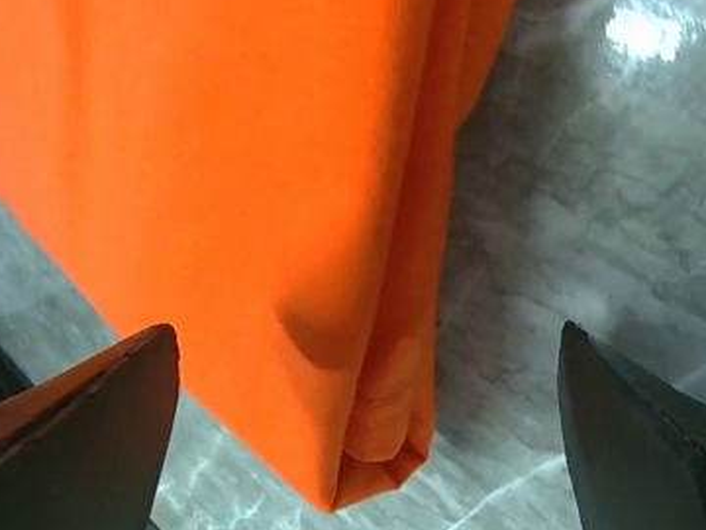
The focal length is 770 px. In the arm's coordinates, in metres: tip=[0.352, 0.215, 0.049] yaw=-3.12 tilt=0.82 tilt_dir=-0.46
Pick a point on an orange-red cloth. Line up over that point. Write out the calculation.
Orange-red cloth: pixel (216, 10)
Where the gripper would land: (364, 343)
Error right in the image ≈ -0.035 m
Error up in the image ≈ 0.059 m
Image right, in the arm's axes = (cos(yaw), sin(yaw)) = (cos(-3.12), sin(-3.12)) = (-1.000, -0.022)
Image up, in the arm's axes = (-sin(yaw), cos(yaw)) = (0.022, -1.000)
Move = error right * image right + error up * image up = -0.035 * (-1.000, -0.022) + 0.059 * (0.022, -1.000) = (0.036, -0.058) m
Goal = tip + move = (0.352, 0.215) + (0.036, -0.058) = (0.388, 0.157) m
Distance to move = sqrt(0.036^2 + (-0.058)^2) = 0.068 m
Lined up before moving (within 0.02 m)? 0.068 >= 0.02, so no
